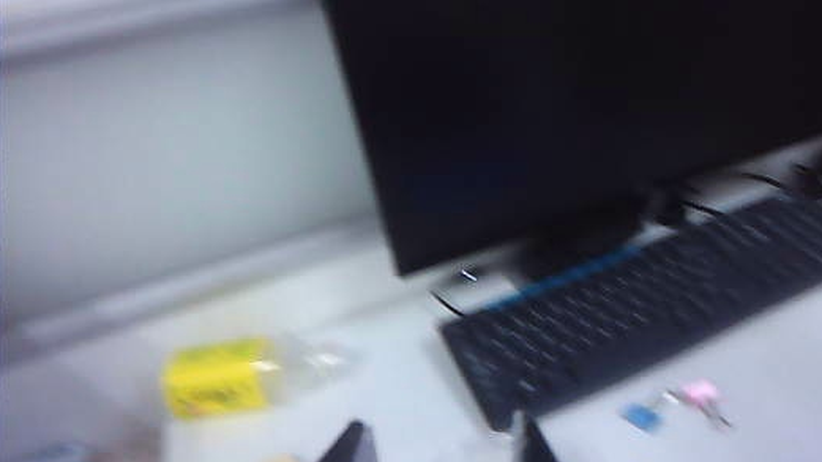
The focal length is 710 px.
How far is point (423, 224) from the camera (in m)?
0.685
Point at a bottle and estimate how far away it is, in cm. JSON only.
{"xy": [251, 371], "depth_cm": 64.9}
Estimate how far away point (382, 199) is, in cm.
66.0
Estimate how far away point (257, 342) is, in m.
0.671
